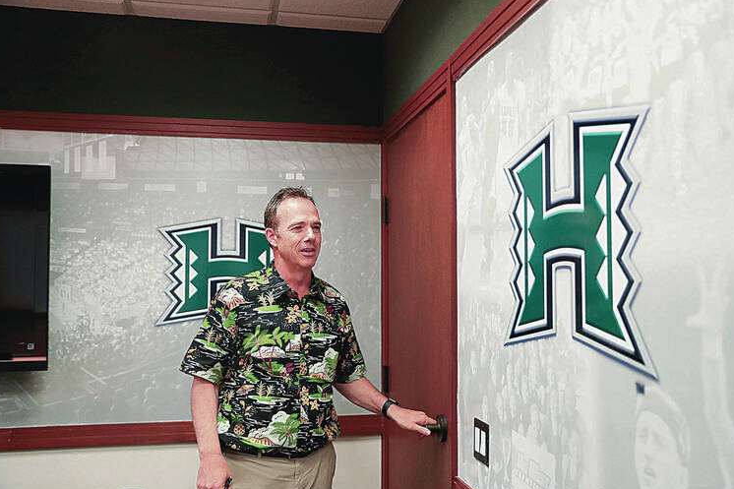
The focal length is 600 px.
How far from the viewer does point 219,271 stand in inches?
114

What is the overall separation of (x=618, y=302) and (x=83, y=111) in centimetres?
260

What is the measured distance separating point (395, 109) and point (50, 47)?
1649mm

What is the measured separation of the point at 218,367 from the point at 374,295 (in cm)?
118

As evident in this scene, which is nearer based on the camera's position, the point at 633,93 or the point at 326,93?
the point at 633,93

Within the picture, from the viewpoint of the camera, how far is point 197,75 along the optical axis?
294cm

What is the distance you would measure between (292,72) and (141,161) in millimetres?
867

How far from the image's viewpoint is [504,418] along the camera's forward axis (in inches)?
62.3

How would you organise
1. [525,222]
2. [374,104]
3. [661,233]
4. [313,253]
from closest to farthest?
1. [661,233]
2. [525,222]
3. [313,253]
4. [374,104]

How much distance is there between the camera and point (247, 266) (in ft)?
9.59

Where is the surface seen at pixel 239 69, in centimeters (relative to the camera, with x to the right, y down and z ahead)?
(-63, -87, 299)

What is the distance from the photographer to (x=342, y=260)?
3.01 metres

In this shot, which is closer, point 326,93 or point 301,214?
point 301,214

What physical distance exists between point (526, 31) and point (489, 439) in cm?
109

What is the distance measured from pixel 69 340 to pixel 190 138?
110 cm

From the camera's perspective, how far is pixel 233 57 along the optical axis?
9.78 ft

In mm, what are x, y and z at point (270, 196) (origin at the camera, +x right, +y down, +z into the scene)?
(-478, -238, 2956)

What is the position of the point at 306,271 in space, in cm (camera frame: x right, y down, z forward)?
(-21, 9, 211)

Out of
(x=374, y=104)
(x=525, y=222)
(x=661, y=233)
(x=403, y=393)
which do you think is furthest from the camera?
(x=374, y=104)

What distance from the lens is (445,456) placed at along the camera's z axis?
6.70 feet

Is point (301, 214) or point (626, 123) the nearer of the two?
point (626, 123)

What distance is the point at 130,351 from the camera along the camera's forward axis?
2812 mm

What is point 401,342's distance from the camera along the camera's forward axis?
2.68 m
